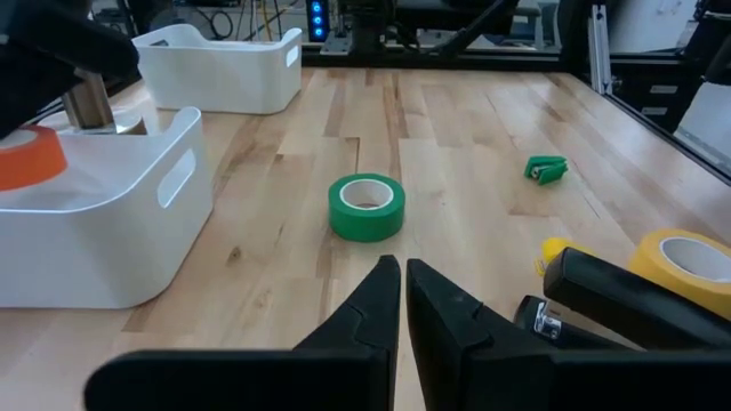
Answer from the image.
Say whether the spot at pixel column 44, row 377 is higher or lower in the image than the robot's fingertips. lower
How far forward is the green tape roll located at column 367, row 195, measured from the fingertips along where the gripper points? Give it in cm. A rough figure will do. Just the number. 20
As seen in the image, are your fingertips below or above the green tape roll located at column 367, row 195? below
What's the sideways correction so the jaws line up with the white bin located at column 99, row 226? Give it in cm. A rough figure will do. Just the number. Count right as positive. -15
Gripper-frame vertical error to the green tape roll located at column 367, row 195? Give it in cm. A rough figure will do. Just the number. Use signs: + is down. 4
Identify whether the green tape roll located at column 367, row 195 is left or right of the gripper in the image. left
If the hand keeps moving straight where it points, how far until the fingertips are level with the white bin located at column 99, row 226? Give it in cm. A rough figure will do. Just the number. 8
